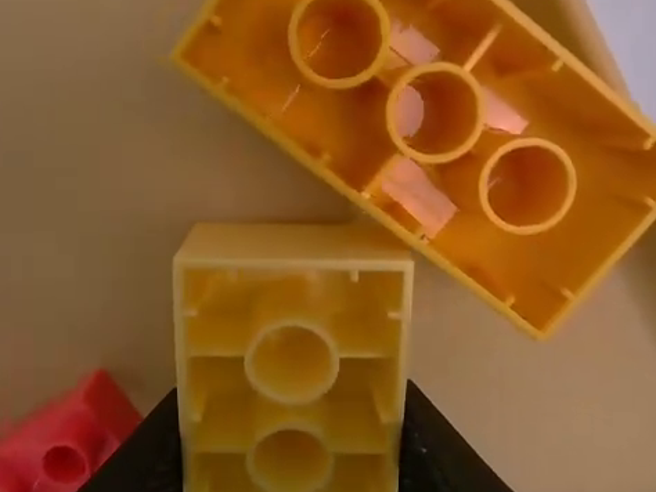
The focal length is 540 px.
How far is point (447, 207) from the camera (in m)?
0.080
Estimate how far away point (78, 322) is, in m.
0.102
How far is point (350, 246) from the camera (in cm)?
7.9
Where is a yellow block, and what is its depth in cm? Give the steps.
Position in the image: (295, 245)
Edge pixels: (177, 382), (404, 382)
Apparent size = 404 - 177 = 227 px
Real size ~ 3.1 cm
Depth = focal length * real size / apparent size = 540 * 3.1 / 227 = 7.4 cm
